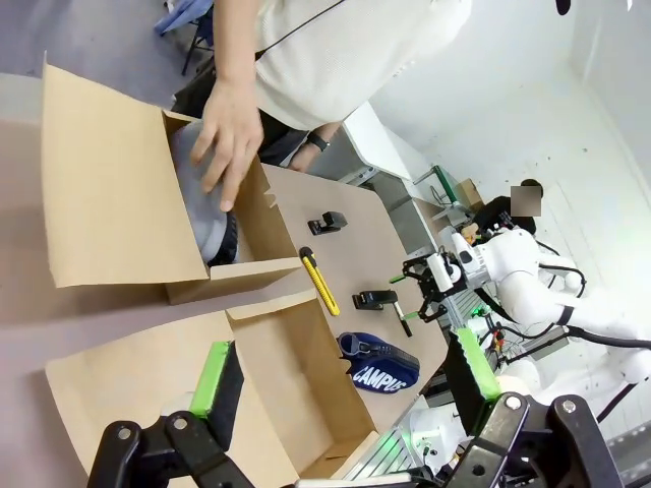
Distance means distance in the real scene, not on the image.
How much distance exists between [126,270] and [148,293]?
13.6 centimetres

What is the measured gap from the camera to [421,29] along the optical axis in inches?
25.13

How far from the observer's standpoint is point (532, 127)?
2.986 m

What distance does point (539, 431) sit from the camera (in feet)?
0.266

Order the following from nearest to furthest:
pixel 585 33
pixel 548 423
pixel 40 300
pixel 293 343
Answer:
pixel 548 423, pixel 40 300, pixel 293 343, pixel 585 33

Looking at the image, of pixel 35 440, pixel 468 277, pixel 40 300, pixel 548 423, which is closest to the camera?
pixel 548 423

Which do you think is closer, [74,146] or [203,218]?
[74,146]

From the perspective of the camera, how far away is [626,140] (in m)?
2.504

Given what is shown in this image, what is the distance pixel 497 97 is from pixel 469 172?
0.788 metres

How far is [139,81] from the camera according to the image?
1686mm

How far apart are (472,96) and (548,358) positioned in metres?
2.456

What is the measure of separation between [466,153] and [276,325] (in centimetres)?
328.8

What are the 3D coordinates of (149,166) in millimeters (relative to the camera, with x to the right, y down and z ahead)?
(-195, -92, 370)

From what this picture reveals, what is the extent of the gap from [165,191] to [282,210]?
36.4 cm

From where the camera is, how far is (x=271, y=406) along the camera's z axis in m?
0.476

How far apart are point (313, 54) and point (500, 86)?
9.524 feet

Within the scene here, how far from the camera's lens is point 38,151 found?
346 mm

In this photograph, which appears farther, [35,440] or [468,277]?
[468,277]

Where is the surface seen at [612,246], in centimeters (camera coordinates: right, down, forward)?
(256.2, -2.5, 258.6)

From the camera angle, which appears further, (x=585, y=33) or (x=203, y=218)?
(x=585, y=33)

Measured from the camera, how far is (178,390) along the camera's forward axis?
0.992ft

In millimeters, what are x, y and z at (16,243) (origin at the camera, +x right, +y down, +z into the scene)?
(-324, -6, 291)

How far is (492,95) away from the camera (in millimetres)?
2928
